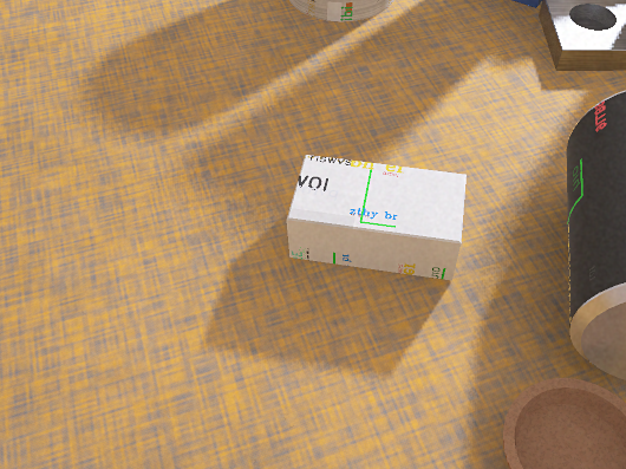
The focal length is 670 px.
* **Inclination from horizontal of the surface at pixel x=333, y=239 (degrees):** 90
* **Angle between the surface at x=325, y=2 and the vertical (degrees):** 2
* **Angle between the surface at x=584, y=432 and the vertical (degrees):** 90
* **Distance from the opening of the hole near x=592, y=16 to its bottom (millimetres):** 11
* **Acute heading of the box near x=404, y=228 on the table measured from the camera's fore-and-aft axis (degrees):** 77
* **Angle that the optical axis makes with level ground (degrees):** 51
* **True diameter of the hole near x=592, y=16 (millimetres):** 29
